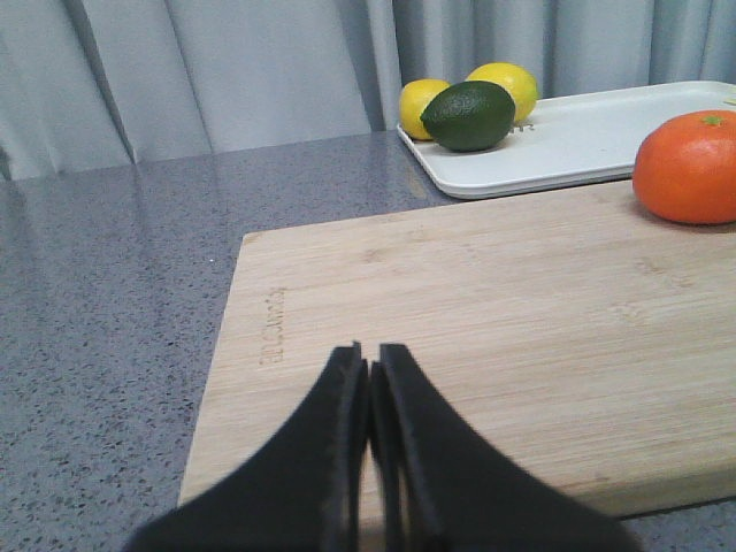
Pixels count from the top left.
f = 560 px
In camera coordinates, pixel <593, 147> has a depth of 20 in.
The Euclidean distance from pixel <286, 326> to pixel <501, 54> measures 21 in.
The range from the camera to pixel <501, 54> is 27 in.
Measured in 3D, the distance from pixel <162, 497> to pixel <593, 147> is 18 in.
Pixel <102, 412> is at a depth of 10 in.
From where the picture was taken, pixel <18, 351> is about 12 in away.
